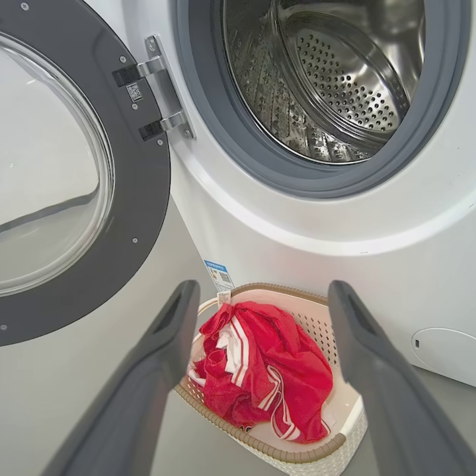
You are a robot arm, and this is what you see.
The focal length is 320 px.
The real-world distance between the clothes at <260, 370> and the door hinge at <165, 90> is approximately 0.395m.
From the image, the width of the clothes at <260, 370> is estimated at 0.192m.
